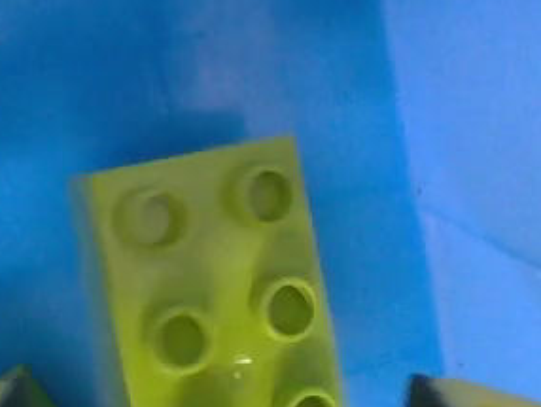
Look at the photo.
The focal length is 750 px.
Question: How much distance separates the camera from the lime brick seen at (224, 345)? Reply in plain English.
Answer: The estimated depth of the lime brick seen at (224, 345) from the camera is 4.3 in.

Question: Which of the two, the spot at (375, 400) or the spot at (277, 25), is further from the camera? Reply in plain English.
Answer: Given the spot at (375, 400) and the spot at (277, 25), the farther one from the lens is the spot at (375, 400).

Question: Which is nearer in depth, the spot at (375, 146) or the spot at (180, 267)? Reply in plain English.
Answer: Of the spot at (375, 146) and the spot at (180, 267), the lower depth value goes to the spot at (180, 267).

